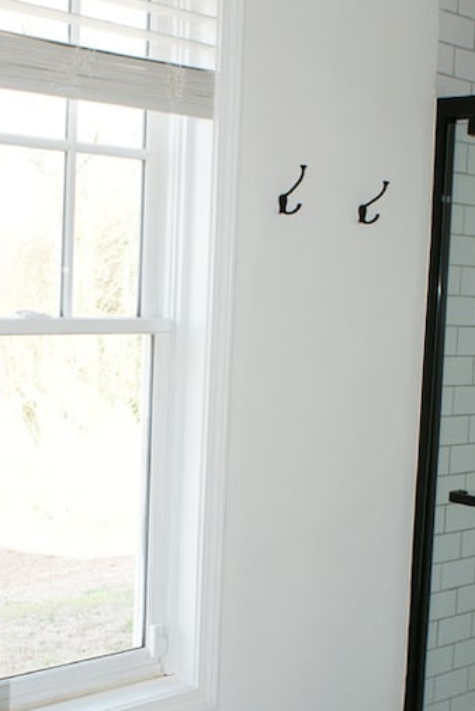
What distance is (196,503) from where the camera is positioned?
9.55 ft

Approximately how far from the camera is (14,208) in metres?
2.60

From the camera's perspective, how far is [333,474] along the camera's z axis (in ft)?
10.6

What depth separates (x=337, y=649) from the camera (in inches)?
130

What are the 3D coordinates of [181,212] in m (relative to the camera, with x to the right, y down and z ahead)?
(-0.13, -0.34, 2.90)

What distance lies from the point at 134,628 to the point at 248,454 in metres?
0.52

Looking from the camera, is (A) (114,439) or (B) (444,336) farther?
(B) (444,336)

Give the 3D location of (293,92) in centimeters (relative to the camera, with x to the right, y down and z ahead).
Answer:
(14, -65, 303)

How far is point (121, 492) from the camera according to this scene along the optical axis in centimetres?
290

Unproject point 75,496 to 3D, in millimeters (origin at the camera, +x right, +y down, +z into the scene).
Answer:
(-379, 330, 2801)

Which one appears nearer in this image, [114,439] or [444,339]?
[114,439]

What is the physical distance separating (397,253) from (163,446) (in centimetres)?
90

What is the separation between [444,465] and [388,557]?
31cm

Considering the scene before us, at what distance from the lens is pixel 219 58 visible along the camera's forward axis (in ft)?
9.33

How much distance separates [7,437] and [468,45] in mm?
1820

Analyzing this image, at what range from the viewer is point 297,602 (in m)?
3.17

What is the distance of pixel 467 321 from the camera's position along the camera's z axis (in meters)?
3.44

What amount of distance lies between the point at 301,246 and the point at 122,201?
0.51 metres

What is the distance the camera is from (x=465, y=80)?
354 cm

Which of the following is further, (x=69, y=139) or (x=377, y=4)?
(x=377, y=4)

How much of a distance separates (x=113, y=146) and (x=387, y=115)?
88cm
